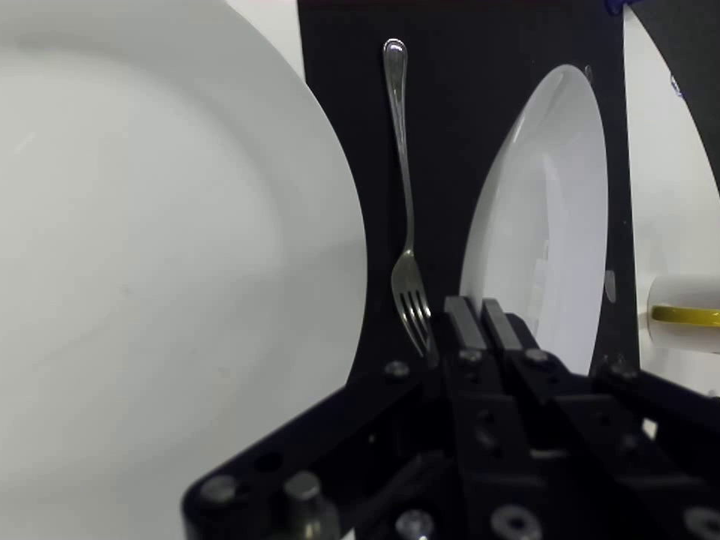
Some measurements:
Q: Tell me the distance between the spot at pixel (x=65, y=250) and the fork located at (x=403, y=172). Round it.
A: 18 centimetres
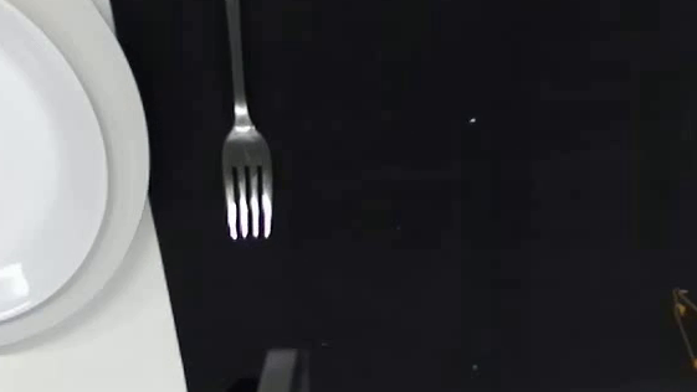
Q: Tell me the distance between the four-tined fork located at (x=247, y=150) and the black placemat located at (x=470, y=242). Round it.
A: 13 centimetres
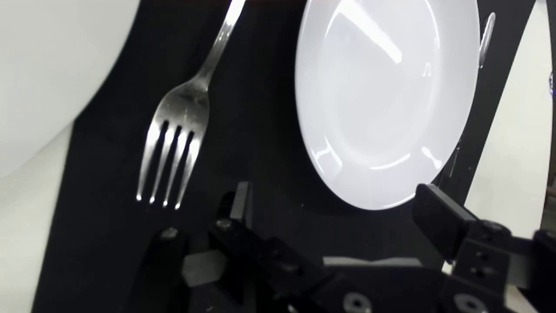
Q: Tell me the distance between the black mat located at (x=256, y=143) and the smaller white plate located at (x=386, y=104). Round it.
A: 11 centimetres
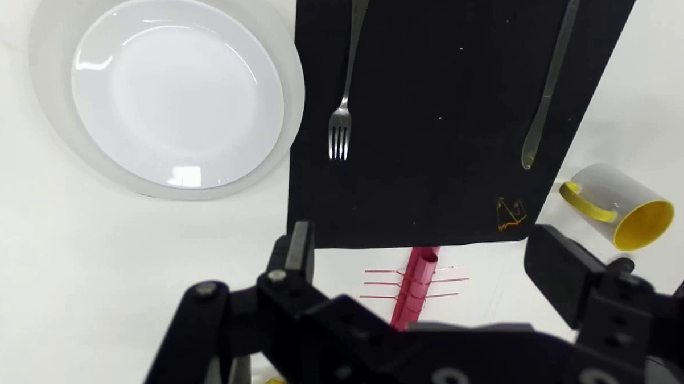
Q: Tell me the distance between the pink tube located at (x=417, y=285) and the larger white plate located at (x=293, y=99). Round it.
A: 34 centimetres
